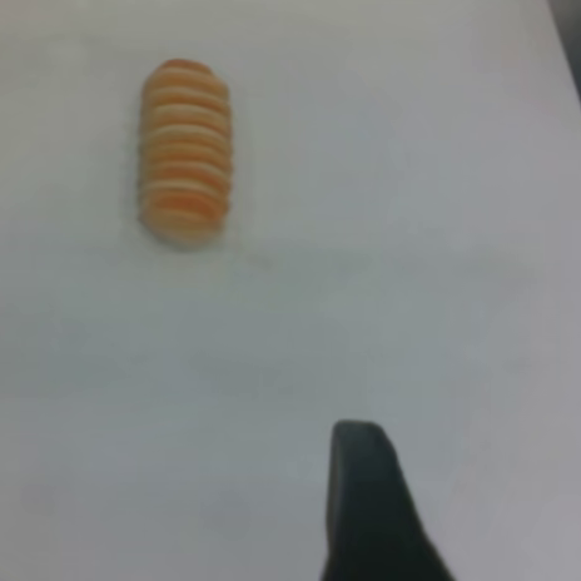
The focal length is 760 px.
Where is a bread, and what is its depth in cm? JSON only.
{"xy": [185, 152], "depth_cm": 49.1}
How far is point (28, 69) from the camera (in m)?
0.582
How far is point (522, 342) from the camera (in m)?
0.478
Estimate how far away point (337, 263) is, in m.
0.503
